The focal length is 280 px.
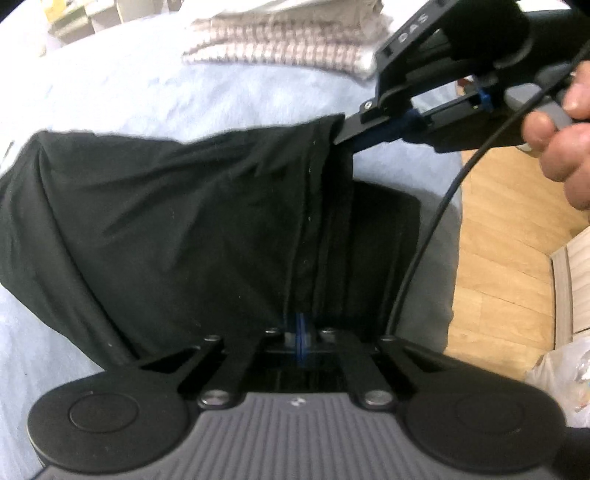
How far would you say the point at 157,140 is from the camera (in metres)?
0.212

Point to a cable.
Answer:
(418, 255)

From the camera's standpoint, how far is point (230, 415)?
53 mm

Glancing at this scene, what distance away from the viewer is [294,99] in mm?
241

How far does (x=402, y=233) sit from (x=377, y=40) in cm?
25.2

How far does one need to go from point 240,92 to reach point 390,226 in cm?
21.1

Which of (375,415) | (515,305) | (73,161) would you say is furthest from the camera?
(515,305)

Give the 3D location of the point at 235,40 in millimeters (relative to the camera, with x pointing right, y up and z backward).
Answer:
(-75, 261, -256)

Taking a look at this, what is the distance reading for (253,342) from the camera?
0.302ft

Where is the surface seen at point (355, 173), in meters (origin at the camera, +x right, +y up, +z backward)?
(0.046, 0.062, -0.207)

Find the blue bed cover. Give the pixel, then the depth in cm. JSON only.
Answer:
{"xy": [110, 96], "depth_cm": 28.6}

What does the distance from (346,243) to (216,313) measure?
86 millimetres

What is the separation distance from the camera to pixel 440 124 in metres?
0.122

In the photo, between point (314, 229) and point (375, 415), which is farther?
point (314, 229)

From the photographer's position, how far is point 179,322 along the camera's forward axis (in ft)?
0.493

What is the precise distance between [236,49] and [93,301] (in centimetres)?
31.2

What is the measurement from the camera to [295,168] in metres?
0.164

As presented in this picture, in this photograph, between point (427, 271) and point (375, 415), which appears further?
point (427, 271)

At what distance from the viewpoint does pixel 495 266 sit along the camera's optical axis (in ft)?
2.250
